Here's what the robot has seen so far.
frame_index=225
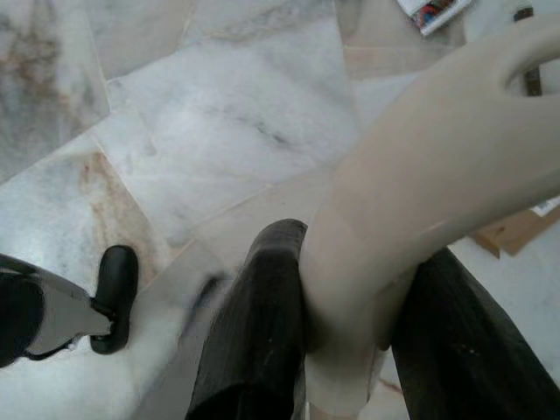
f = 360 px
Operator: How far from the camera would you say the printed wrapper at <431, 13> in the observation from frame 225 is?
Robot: Roughly 659 mm
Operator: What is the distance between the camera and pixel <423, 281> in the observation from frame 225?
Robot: Roughly 63 mm
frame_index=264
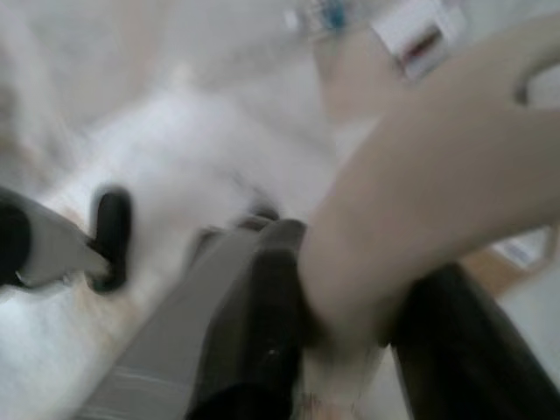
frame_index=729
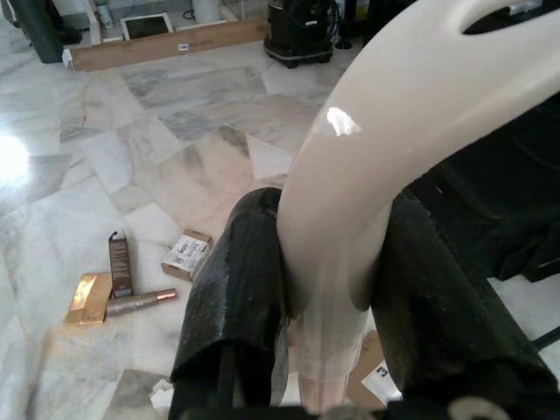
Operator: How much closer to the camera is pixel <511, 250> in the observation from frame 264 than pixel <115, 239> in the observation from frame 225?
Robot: 94 mm
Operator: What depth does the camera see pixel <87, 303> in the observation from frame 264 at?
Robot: Roughly 661 mm
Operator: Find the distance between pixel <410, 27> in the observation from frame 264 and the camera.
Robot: Roughly 588 mm
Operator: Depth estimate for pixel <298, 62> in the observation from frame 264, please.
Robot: Roughly 628 mm
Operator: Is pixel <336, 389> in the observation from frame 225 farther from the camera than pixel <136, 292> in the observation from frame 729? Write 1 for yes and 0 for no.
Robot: 0
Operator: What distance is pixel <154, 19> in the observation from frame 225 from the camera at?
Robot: Roughly 690 mm
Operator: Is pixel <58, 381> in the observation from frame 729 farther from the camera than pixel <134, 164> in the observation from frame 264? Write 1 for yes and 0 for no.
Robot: 1
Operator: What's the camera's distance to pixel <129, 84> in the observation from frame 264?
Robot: Roughly 636 mm
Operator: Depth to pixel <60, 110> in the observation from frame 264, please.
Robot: Roughly 640 mm
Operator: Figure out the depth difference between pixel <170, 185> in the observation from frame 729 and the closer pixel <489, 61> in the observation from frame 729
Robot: Roughly 1074 mm
